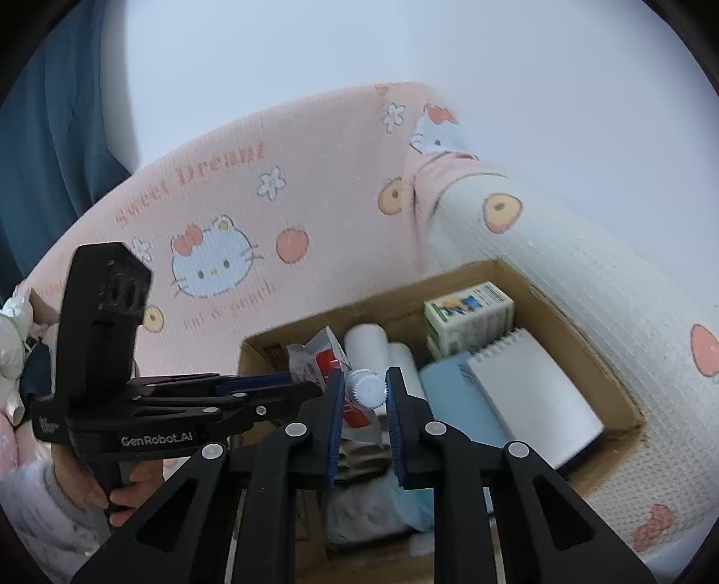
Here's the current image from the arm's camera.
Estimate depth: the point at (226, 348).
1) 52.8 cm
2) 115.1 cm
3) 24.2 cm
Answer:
1
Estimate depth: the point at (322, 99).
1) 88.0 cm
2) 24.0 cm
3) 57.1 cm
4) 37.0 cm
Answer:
4
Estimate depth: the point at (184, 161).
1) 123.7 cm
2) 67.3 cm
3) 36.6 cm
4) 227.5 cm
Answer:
3
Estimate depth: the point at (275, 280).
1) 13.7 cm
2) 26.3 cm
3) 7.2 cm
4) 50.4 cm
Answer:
4
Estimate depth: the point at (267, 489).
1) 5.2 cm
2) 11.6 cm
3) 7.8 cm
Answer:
1
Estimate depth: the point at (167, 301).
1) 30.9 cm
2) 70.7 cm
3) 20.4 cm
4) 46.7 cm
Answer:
4
